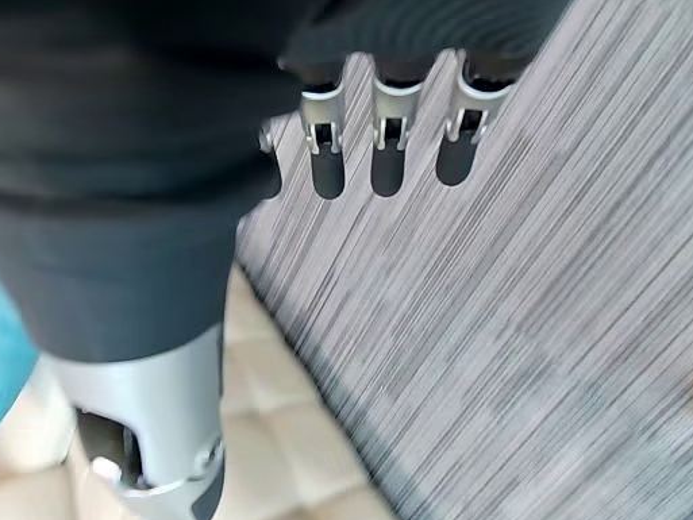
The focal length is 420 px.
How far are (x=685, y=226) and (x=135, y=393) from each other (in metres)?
0.644

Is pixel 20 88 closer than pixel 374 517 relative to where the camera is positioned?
Yes

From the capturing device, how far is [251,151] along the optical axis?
2.47 inches

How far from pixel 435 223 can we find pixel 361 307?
21.5 cm

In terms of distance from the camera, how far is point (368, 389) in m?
0.801

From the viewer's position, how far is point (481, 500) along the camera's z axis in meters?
0.648

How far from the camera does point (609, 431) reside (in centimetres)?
56.8

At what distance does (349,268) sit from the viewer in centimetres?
88.8

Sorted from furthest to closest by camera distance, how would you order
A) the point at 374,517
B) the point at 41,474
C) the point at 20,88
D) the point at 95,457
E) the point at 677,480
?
the point at 41,474 > the point at 374,517 > the point at 677,480 > the point at 95,457 > the point at 20,88

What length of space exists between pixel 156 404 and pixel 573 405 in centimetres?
65.0

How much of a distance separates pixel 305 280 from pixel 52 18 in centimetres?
94.0

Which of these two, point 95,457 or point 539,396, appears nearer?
point 95,457

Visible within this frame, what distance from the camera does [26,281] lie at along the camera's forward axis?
5.1cm

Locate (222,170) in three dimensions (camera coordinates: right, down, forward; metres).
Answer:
(-0.017, -0.012, 0.058)

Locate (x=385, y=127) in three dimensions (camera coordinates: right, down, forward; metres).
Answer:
(0.014, -0.049, 0.164)

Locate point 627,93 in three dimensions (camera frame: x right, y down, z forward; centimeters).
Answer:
(35.8, -21.2, 59.7)

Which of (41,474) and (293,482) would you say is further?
(41,474)

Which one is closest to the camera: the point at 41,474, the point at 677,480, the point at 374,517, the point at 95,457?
the point at 95,457

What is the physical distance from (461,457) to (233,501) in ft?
1.165

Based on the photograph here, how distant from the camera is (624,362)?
56.7 cm

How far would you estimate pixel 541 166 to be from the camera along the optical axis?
0.654 m

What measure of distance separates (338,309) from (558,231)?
1.398ft

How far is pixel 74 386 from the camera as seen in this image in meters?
0.059
